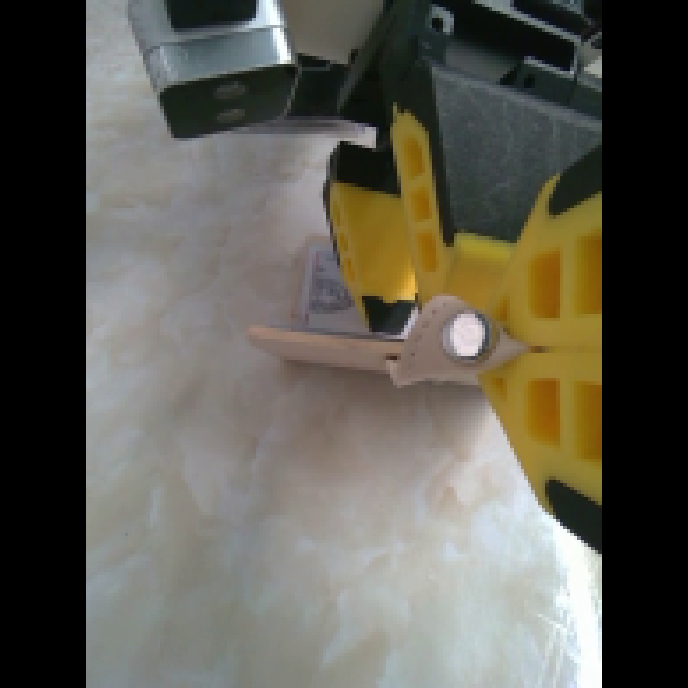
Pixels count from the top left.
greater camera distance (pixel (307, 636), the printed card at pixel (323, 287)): The printed card at pixel (323, 287)
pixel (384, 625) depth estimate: 14 centimeters
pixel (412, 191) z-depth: 11 centimeters
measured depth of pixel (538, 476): 7 centimeters
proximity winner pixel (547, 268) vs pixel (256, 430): Pixel (547, 268)
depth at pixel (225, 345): 20 centimeters
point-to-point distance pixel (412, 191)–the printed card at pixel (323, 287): 11 centimeters
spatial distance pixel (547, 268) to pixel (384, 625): 12 centimeters
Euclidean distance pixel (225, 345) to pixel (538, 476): 16 centimeters
